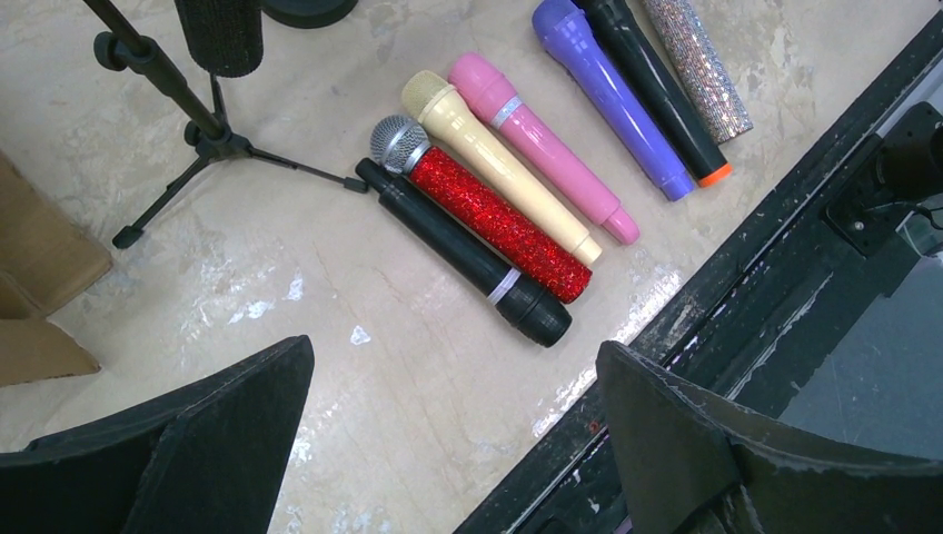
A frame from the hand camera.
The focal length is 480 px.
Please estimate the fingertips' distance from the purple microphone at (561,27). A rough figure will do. Around 41 cm, I'd say.
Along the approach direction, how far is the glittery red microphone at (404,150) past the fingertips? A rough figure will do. Around 27 cm to go.
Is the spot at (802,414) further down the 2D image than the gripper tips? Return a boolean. True.
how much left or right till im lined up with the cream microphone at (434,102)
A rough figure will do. Should be 3 cm to the left.
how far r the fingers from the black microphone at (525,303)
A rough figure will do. 27 cm from the fingertips.
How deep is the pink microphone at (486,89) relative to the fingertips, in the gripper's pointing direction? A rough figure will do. Around 33 cm to go.
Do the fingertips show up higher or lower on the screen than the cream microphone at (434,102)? The fingertips are lower in the photo.
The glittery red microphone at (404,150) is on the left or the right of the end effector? Should be left.
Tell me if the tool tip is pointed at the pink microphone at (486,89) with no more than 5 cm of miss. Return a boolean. False
